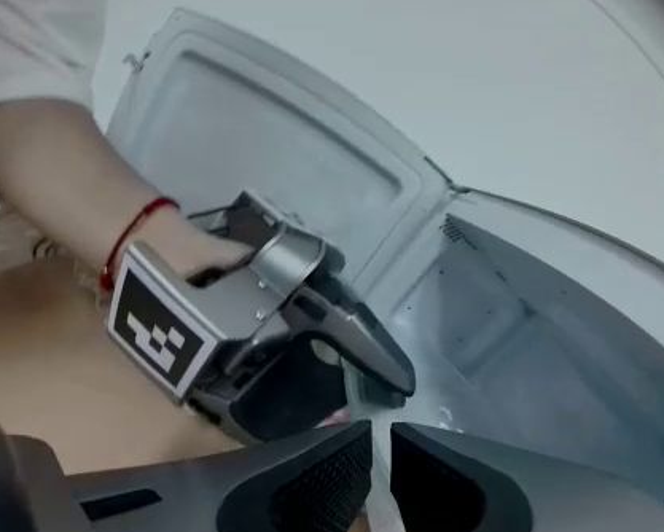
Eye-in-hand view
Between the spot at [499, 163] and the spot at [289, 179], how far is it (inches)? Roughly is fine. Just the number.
23
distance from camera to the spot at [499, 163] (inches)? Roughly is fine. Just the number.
20
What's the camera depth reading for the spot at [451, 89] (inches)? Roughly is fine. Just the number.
21
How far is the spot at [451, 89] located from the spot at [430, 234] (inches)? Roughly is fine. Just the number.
23
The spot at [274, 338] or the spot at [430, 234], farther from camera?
spot at [430, 234]
